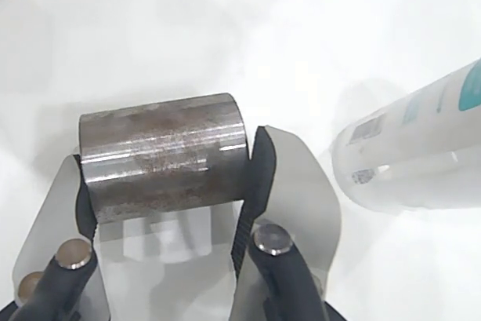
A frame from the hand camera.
will need to grip the grey metal cylinder at <161, 157>, how wide is it
Give it in cm. Number only.
3.3

Roughly how long would you say the grey metal cylinder at <161, 157> is, in cm? Number only.
4.8

Work out how far the grey metal cylinder at <161, 157> is from the camera's viewpoint. Give it in cm. Number only.
10.9

